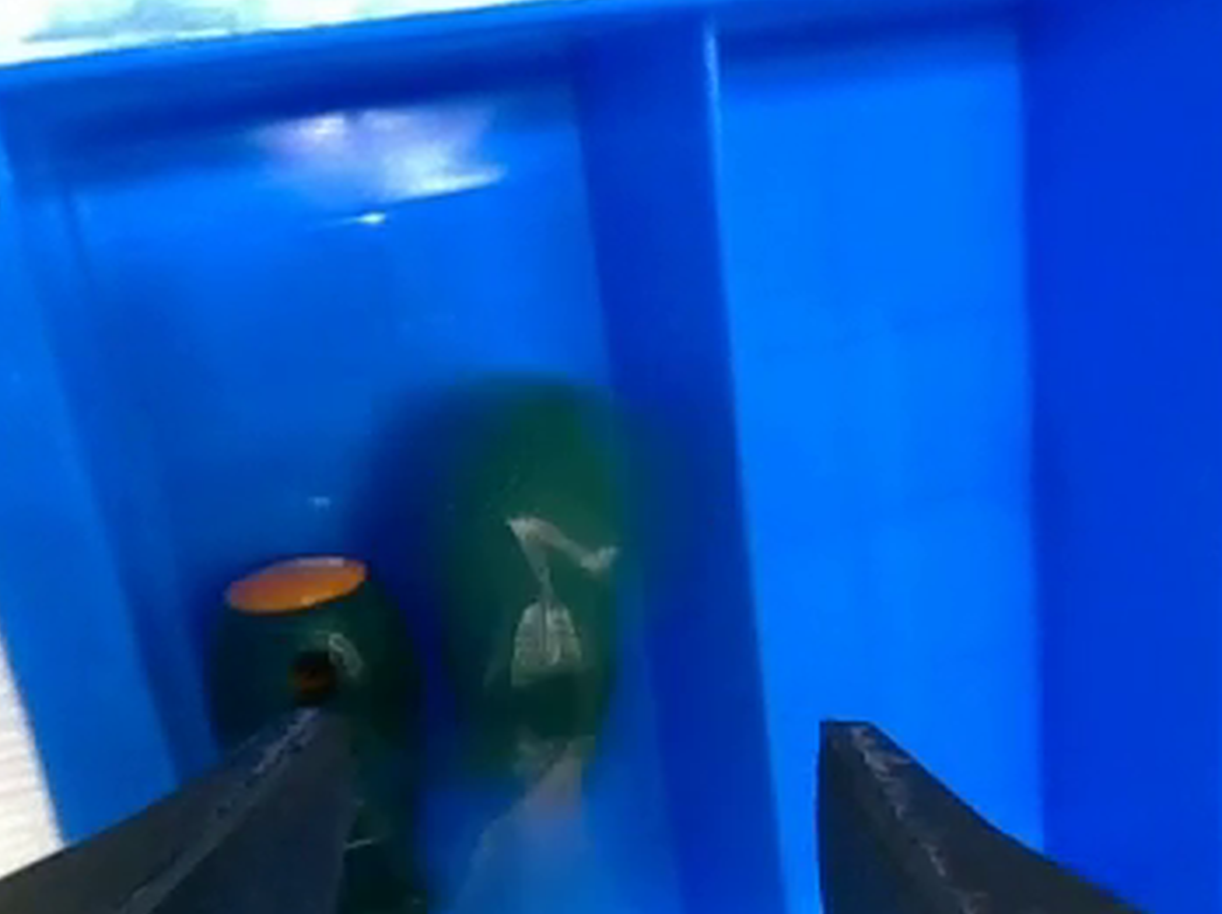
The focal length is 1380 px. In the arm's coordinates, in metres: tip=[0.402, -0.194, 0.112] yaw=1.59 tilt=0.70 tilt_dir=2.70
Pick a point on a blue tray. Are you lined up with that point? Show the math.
Blue tray: pixel (1178, 299)
Spot straight below the gripper: (440, 596)
Gap right in the picture ~ 0.114 m
Gap up in the picture ~ 0.044 m
Picture right, in the arm's axes = (cos(yaw), sin(yaw)) = (cos(1.59), sin(1.59)) = (-0.019, 1.000)
Picture up, in the arm's axes = (-sin(yaw), cos(yaw)) = (-1.000, -0.019)
Move = gap right * picture right + gap up * picture up = 0.114 * (-0.019, 1.000) + 0.044 * (-1.000, -0.019) = (-0.046, 0.113) m
Goal = tip + move = (0.402, -0.194) + (-0.046, 0.113) = (0.356, -0.081) m
Length of the move = sqrt((-0.046)**2 + 0.113**2) = 0.122 m
Lined up (within 0.02 m)? 0.122 >= 0.02, so no
